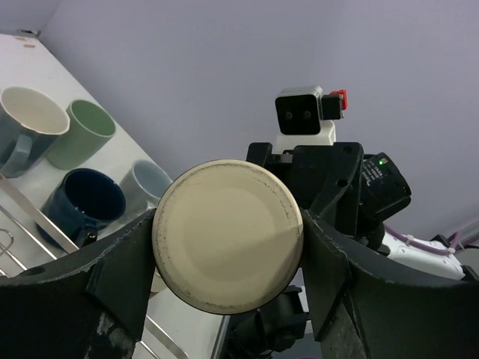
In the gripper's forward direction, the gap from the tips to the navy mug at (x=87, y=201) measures 0.193 m.
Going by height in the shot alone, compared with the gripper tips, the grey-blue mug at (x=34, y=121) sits higher.
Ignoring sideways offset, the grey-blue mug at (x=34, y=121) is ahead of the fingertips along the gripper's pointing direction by 0.241 m.
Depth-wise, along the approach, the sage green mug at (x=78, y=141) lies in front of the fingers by 0.263 m.
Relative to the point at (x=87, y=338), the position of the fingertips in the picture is higher.
